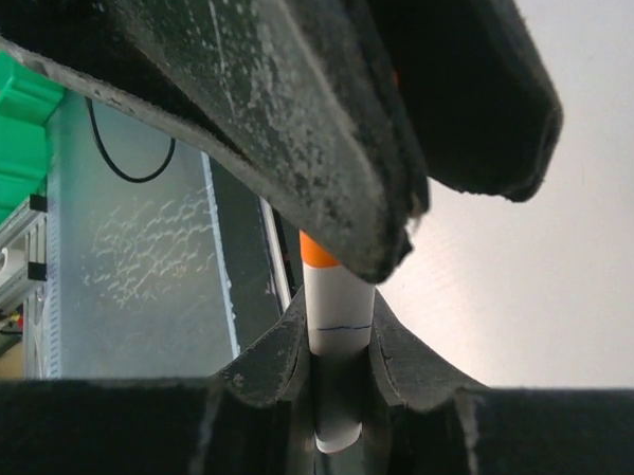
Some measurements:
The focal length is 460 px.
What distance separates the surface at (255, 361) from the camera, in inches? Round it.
3 in.
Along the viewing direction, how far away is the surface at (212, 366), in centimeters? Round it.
45 cm.
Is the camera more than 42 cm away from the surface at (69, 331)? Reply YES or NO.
YES.
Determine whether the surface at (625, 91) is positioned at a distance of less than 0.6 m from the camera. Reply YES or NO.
YES.
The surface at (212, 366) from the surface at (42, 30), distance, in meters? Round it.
0.41 m.
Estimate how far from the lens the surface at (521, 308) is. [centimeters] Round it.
28 cm.
